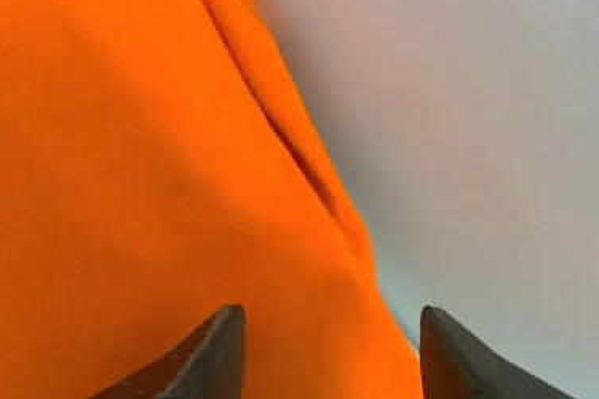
**Question:** How far away along the pointing direction is the orange cloth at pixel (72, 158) from the gripper fingertips?
**Answer:** Only counting the approach direction, the orange cloth is forward of the fingertip plane by 0.030 m.

**Question:** Which way is the orange cloth, left or right of the gripper jaws?
**Answer:** To line up with the orange cloth, the gripper must shift left.

